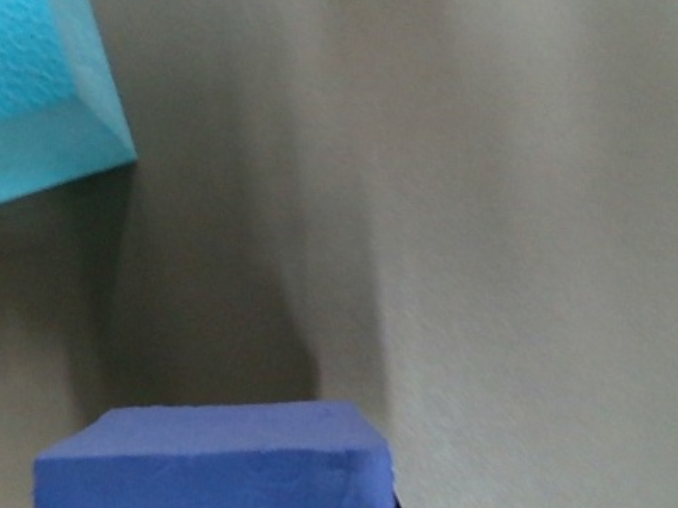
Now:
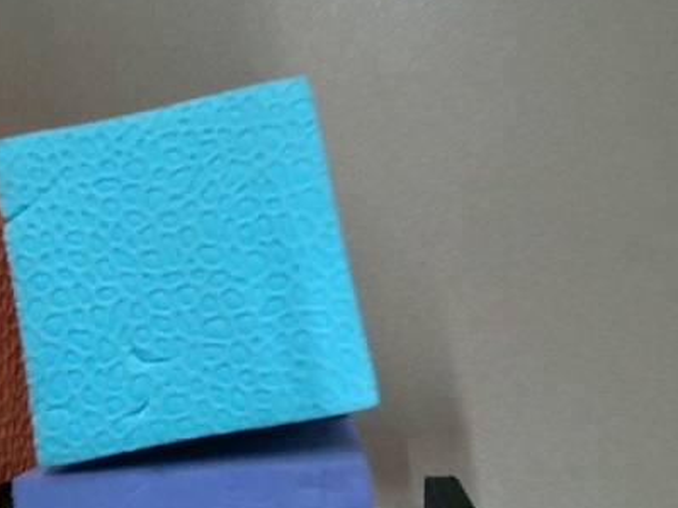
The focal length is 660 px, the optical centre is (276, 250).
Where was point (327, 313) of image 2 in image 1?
[36, 36]
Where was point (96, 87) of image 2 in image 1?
out of view
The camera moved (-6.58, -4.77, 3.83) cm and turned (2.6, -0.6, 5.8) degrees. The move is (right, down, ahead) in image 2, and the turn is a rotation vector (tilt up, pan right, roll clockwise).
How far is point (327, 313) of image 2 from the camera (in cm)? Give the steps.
Match in image 1: (36, 36)
Lens distortion: small
With the camera's turn undone = (36, 36) rotated by (-2.6, 0.6, -5.8) degrees = (28, 94)
Shift in x = 28 − 327 = -299 px
Pixels from centre = 28 − 276 = -248 px
Depth = (focal length × move right − pixels from centre × move ahead) ÷ shift = (660 × (-6.58) − (-248) × 3.83) ÷ (-299) = (-4342.8 − (-949.84)) ÷ (-299) = -3392.96 ÷ (-299) = 11.3 cm
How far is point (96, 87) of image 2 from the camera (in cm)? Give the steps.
Match in image 1: out of view, so can't triangulate
Depth by eye ≈ 18.5 cm
